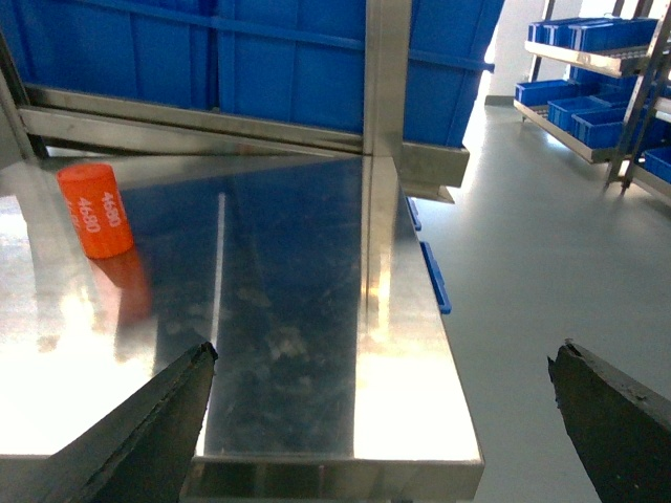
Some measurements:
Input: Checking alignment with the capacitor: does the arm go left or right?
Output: Left.
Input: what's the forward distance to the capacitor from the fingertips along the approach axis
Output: 285 millimetres.
